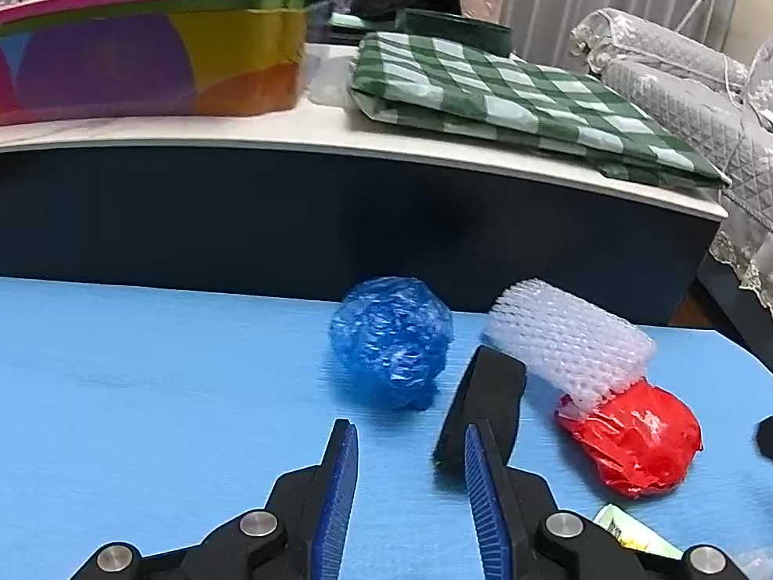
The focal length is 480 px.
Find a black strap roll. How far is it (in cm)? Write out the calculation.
Position in the image: (482, 404)
Endpoints: (451, 404), (519, 429)
Size in the image = sqrt((519 - 451)^2 + (429 - 404)^2) = 72 px
Real size ≈ 3.1 cm
Distance from the camera = focal length * real size / size in the image = 480 * 3.1 / 72 = 20.7 cm
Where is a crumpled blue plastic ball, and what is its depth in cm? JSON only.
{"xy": [392, 341], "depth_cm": 21.8}
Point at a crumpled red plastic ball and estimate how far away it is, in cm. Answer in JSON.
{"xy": [635, 435], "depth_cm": 21.3}
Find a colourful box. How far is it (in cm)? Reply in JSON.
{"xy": [148, 53], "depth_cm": 22.0}
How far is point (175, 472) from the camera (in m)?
0.19
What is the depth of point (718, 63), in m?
1.39
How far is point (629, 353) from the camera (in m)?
0.23
